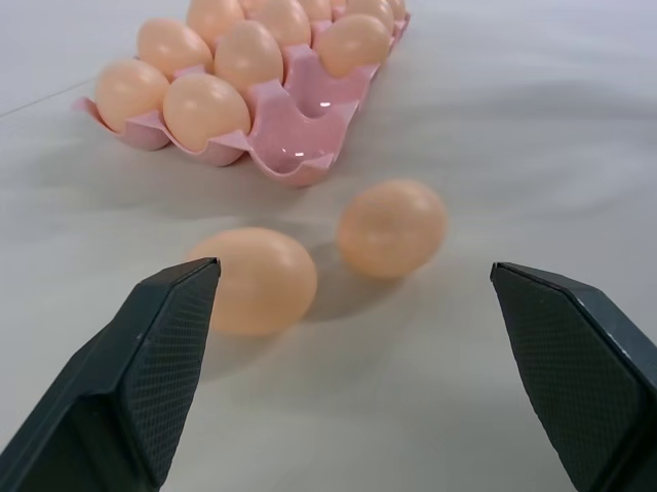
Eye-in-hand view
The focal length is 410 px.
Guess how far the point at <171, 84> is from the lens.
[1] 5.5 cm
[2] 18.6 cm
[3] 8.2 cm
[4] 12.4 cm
[2]

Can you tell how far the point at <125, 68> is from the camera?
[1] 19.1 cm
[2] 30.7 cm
[1]

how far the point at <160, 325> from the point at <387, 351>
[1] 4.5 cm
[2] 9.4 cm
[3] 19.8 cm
[2]

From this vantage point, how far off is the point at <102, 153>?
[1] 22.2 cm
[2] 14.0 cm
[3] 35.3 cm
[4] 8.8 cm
[1]

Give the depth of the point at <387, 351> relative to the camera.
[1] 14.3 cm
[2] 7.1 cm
[1]

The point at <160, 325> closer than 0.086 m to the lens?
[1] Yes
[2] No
[1]

